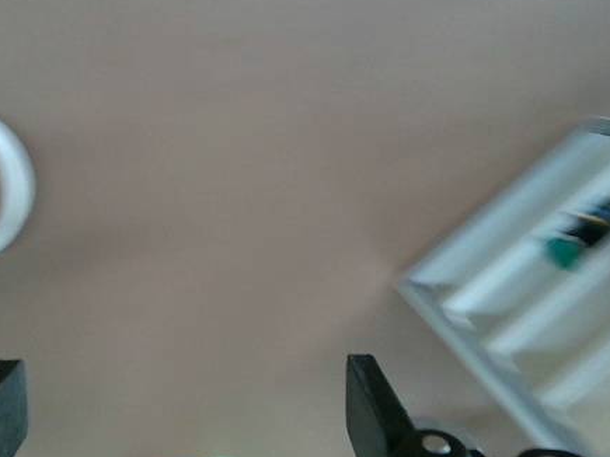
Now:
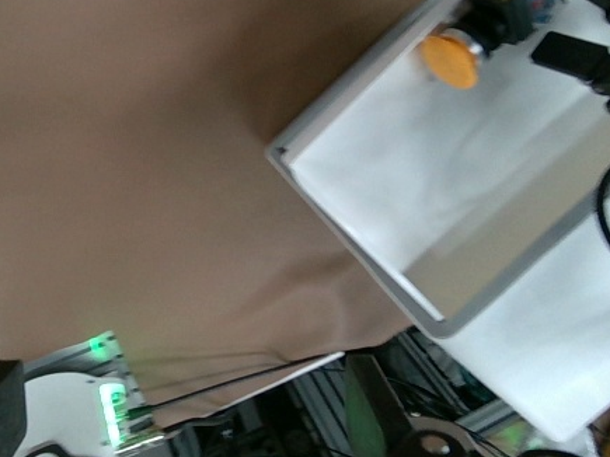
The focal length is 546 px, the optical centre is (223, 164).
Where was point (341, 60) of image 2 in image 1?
[479, 200]
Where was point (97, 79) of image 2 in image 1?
[249, 196]
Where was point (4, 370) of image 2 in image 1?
on the gripper
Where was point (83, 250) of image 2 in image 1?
[214, 361]
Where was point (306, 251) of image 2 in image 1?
[440, 403]
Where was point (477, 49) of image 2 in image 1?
moved
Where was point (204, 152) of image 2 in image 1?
[339, 276]
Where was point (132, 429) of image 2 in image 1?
out of view
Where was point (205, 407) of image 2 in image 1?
out of view
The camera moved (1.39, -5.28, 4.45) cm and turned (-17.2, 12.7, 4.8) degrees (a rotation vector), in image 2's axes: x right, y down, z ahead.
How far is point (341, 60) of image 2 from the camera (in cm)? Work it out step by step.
In image 1: (479, 200)
Lens distortion: small
Without the rotation = (479, 200) rotated by (17.2, -12.7, -4.8) degrees = (343, 21)
Disparity in y = 21 - 60 = -39 px
Pixels from centre = 21 - 164 = -143 px
Depth = (focal length * move down - pixels from centre * move ahead) / disparity = (546 * (-5.28) - (-143) * 4.45) / (-39) = (-2882.88 - (-636.35)) / (-39) = -2246.53 / (-39) = 57.6 cm
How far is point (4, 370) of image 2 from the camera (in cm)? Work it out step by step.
In image 1: it moves with the camera, so can't triangulate
Depth ≈ 14.0 cm
